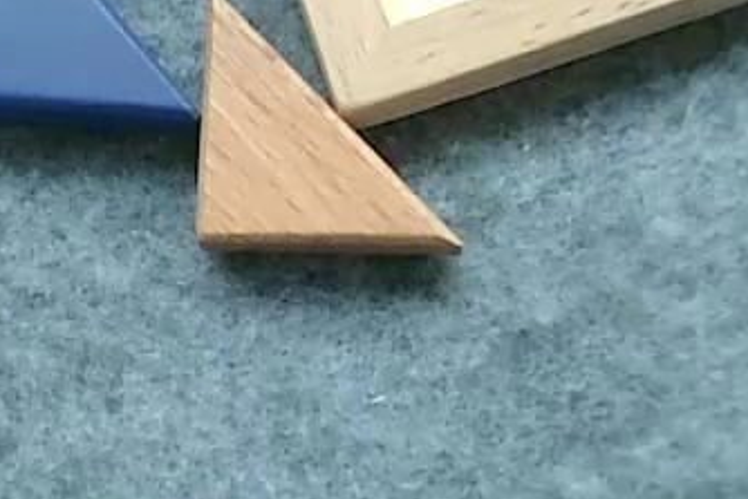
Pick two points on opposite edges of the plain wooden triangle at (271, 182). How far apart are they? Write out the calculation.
Physical size ≈ 2.3 cm
Endpoints: (208, 245), (339, 116)
Size in pixels = √((339 - 208)² + (245 - 116)²) = 184 px
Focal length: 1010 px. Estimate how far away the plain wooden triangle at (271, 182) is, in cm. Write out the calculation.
Depth = focal length × physical size / size in pixels = 1010 × 2.3 / 184 = 12.6 cm
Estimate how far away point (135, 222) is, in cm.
14.2
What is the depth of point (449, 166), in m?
0.137
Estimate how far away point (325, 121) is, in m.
0.130
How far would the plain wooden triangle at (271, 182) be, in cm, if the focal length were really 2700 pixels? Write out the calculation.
Depth = focal length × physical size / size in pixels = 2700 × 2.3 / 184 = 33.7 cm
